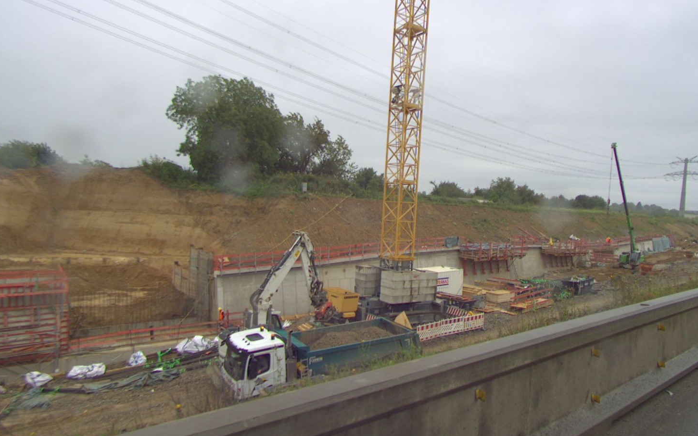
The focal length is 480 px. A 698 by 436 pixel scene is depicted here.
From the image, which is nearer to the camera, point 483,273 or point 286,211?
point 286,211

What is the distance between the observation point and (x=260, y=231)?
1758 inches

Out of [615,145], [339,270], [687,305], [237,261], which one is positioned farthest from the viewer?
[615,145]

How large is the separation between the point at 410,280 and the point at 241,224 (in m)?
27.0

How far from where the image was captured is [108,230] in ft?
168

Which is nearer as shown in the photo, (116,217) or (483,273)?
(116,217)

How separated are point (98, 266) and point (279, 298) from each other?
19.5 meters

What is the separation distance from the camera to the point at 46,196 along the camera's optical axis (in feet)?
171

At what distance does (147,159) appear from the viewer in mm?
58274

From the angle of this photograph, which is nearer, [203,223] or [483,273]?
[203,223]

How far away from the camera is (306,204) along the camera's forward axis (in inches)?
2077

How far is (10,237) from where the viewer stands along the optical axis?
45681 mm

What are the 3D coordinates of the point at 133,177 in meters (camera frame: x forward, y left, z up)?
(56.88, 25.76, 4.72)

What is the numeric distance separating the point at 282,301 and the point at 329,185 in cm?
2331

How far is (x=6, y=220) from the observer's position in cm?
4639

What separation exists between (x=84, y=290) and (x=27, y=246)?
11021 mm

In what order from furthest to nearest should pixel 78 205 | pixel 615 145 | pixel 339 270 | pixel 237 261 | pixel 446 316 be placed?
pixel 615 145 → pixel 78 205 → pixel 339 270 → pixel 237 261 → pixel 446 316

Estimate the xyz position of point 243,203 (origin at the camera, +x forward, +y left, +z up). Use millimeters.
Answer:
(55607, 12280, 1683)

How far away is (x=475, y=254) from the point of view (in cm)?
5327

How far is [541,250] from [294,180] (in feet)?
121

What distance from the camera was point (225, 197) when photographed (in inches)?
2212

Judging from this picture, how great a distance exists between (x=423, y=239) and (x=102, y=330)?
34978 mm

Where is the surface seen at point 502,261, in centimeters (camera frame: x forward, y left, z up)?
(6075, -1948, -532)
